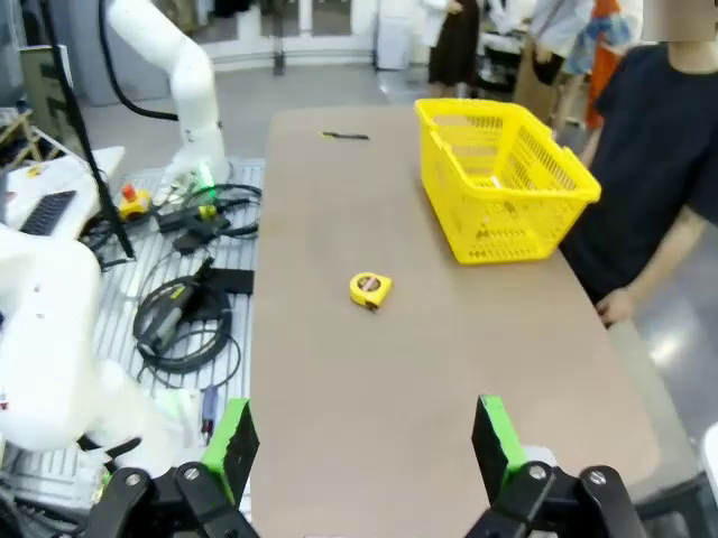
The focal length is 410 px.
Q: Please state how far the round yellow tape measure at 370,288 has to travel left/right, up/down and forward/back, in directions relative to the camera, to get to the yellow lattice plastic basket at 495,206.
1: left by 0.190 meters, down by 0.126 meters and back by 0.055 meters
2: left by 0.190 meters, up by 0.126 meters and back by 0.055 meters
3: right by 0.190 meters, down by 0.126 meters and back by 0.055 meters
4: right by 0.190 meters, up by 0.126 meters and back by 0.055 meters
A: 4
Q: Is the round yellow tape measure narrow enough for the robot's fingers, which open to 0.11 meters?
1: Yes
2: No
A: 1
